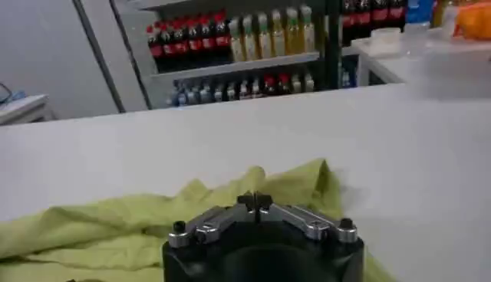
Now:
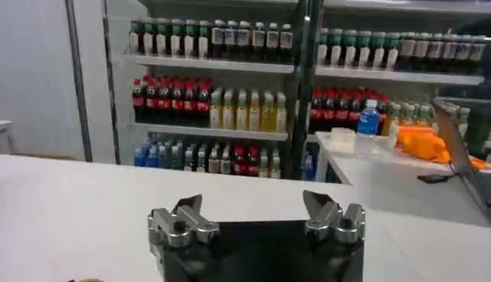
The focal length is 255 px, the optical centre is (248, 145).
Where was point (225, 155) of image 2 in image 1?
[255, 89]
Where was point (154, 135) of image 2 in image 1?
[180, 83]
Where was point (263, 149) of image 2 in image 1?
[294, 75]
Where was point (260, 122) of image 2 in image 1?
[286, 44]
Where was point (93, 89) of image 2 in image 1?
[110, 51]
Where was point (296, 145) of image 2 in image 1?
[330, 64]
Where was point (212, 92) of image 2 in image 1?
[228, 22]
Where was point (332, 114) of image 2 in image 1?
[369, 17]
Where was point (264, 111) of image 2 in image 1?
[289, 31]
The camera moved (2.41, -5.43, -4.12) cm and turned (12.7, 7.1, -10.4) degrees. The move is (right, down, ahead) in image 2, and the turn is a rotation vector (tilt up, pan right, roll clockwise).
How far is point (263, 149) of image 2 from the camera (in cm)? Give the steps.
In image 1: (294, 75)
Lens distortion: small
With the camera's turn undone = (294, 75) rotated by (-12.7, -7.1, 10.4) degrees = (267, 140)
Disparity in y = 140 − 149 = -9 px, too small to triangulate
Depth by eye ≈ 152.8 cm
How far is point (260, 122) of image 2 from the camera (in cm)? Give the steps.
In image 1: (286, 44)
Lens distortion: small
With the camera's turn undone = (286, 44) rotated by (-12.7, -7.1, 10.4) degrees = (264, 111)
Disparity in y = 111 − 122 = -11 px
Pixels from centre = 111 − 145 = -34 px
Depth = (focal length × move down − pixels from centre × move ahead) / disparity = (255 × (-5.43) − (-34) × (-4.12)) / (-11) = (-1384.65 − 140.08) / (-11) = -1524.73 / (-11) = 138.6 cm
